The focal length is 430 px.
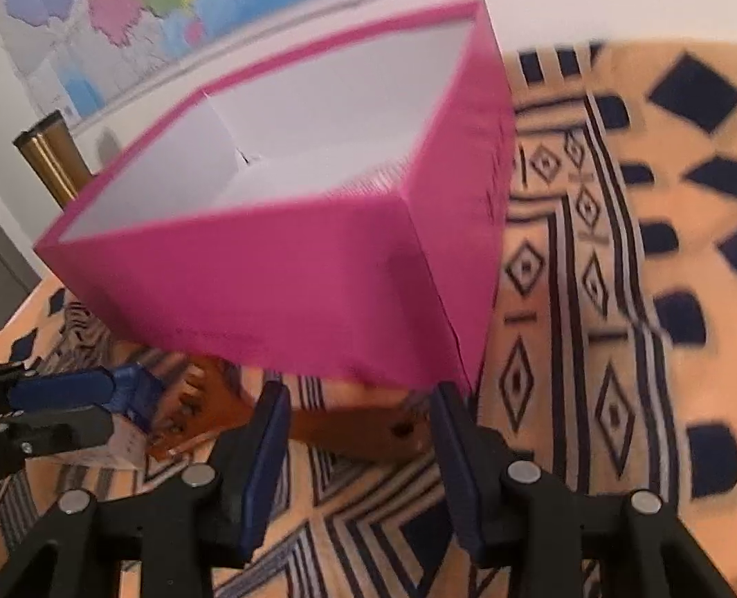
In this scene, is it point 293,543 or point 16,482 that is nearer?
point 293,543

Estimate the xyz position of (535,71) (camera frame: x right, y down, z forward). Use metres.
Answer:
(0.129, -0.172, 0.274)

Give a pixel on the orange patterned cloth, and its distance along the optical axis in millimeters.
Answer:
(721, 337), 136 millimeters

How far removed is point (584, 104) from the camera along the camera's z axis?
0.876 feet

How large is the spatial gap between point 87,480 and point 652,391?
30.4 centimetres

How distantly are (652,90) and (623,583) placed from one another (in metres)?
0.315

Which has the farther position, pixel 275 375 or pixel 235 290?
pixel 275 375

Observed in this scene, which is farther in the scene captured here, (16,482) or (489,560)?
(16,482)

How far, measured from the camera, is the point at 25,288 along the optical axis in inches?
45.54

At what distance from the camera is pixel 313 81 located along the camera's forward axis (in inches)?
13.08

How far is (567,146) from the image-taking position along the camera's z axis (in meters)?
0.270

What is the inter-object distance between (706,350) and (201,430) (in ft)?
0.777

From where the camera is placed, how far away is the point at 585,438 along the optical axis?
0.138 metres

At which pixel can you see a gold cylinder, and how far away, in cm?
[52,164], 44.6 cm

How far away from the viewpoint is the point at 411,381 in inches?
7.07

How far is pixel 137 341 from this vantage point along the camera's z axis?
28.6cm

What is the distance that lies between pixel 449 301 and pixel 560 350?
0.217 feet

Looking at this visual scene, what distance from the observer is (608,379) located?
5.91 inches

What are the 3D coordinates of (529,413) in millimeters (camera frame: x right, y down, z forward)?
(63, 45, 156)
